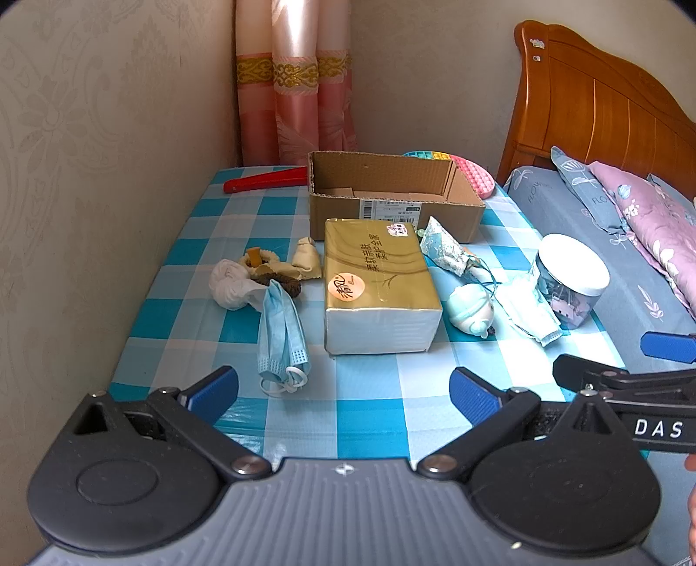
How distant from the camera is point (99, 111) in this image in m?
0.197

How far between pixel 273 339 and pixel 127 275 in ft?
0.632

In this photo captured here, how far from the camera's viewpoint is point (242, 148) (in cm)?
67.7

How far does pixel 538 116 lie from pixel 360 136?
0.703 metres

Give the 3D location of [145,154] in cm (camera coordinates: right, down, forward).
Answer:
(-23.0, -16.0, 30.0)

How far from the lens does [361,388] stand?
267 mm

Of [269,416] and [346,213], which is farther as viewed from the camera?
[346,213]

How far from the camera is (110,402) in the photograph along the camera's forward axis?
7.5 centimetres

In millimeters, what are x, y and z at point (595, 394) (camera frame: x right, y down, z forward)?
(82, 33, 78)

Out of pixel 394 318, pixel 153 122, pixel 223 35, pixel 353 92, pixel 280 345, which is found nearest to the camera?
pixel 280 345

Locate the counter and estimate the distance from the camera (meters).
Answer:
[369, 405], 0.256 meters

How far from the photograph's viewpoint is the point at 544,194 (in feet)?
2.885

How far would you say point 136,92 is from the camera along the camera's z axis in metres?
0.249

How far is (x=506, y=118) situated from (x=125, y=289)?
1407 millimetres

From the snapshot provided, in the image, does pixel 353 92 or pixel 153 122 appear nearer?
pixel 153 122

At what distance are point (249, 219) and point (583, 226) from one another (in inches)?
35.46

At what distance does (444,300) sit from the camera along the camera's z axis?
346mm

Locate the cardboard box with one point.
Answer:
[393,197]

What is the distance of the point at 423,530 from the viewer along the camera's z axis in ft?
0.138
